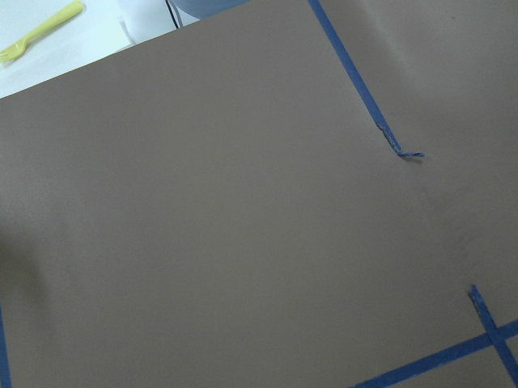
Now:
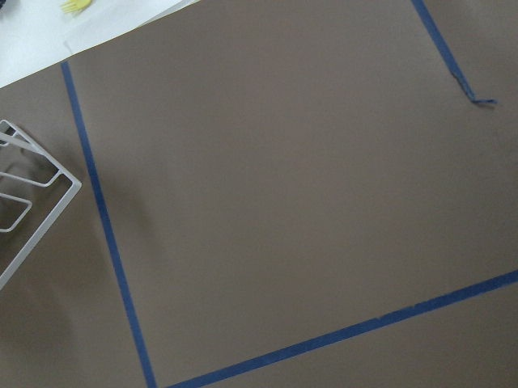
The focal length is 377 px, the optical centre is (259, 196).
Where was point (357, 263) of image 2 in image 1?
[274, 338]
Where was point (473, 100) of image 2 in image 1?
[399, 153]
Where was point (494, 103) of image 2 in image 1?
[422, 156]
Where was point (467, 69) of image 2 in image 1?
[393, 122]
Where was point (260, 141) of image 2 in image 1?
[173, 195]
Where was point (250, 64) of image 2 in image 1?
[168, 113]
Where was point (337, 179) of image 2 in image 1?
[254, 238]
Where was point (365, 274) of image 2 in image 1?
[283, 351]
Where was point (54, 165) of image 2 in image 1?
out of view
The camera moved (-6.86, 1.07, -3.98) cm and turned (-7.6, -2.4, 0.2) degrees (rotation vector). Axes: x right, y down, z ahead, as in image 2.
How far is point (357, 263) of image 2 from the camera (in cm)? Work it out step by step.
Match in image 1: (274, 338)
Lens distortion: small
With the camera's turn undone = (274, 338) rotated by (7.6, 2.4, -0.2) degrees = (289, 284)
Disparity in x = 289 - 357 = -68 px
Pixels from centre = 289 - 259 = 30 px
Depth = (focal length * move right - pixels from centre * move ahead) / disparity = (377 * (-6.86) - 30 * (-3.98)) / (-68) = (-2586.22 - (-119.4)) / (-68) = -2466.82 / (-68) = 36.3 cm
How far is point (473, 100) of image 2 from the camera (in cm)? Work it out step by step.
Match in image 1: (399, 153)
Lens distortion: small
With the camera's turn undone = (399, 153) rotated by (7.6, 2.4, -0.2) degrees = (421, 100)
Disparity in x = 421 - 473 = -52 px
Pixels from centre = 421 - 259 = 162 px
Depth = (focal length * move right - pixels from centre * move ahead) / disparity = (377 * (-6.86) - 162 * (-3.98)) / (-52) = (-2586.22 - (-644.76)) / (-52) = -1941.46 / (-52) = 37.3 cm
